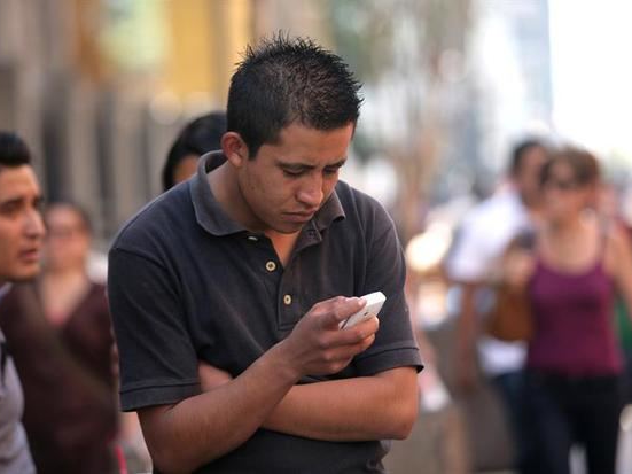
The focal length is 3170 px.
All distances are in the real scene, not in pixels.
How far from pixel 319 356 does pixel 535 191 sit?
43.6 feet

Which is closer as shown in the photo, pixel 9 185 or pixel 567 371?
pixel 9 185

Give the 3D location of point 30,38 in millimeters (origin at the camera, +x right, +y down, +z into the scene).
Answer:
(-3646, -2533, 40523)

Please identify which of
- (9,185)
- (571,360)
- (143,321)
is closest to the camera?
(143,321)

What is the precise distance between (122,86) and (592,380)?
34923 millimetres

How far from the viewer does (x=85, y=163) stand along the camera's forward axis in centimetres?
3824

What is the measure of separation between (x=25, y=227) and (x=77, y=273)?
6668 millimetres

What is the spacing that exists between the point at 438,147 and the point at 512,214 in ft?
117

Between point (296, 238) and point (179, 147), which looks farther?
point (179, 147)

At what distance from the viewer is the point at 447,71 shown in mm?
61787

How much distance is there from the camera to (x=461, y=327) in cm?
1830

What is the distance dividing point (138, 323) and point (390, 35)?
47.3 metres

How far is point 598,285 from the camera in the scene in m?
16.1

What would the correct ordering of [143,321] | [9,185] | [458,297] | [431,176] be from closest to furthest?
1. [143,321]
2. [9,185]
3. [458,297]
4. [431,176]

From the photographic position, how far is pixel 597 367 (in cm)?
1590

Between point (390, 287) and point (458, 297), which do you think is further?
point (458, 297)

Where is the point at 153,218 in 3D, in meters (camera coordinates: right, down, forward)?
(-0.35, -0.04, 6.89)

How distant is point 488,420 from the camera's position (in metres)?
18.6

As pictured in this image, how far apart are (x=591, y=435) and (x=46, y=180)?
2244 cm

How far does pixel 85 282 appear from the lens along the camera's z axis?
15.6 metres

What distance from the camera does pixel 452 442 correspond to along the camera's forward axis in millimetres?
16252

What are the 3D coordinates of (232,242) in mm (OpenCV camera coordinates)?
(-181, 12, 6875)

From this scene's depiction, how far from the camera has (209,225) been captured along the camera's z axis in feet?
22.4
